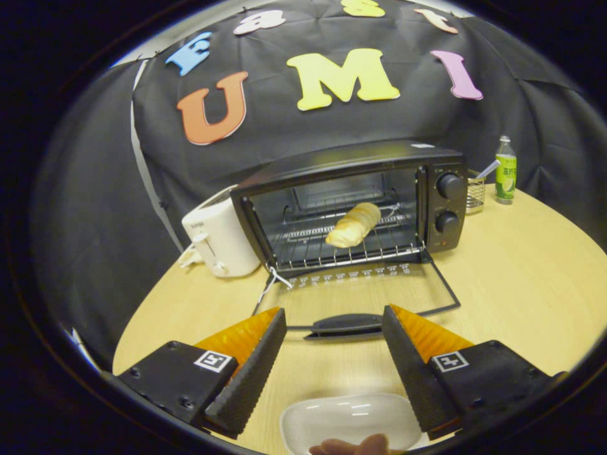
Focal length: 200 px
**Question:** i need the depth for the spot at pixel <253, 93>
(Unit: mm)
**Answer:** 524

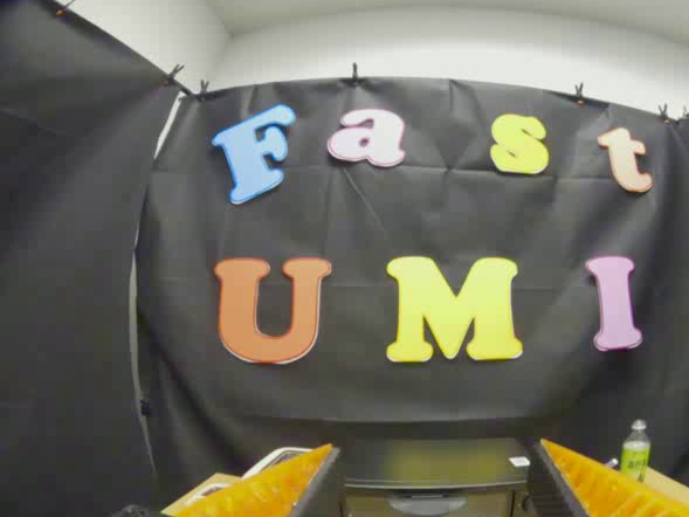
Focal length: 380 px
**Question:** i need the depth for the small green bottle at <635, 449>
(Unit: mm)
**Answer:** 465

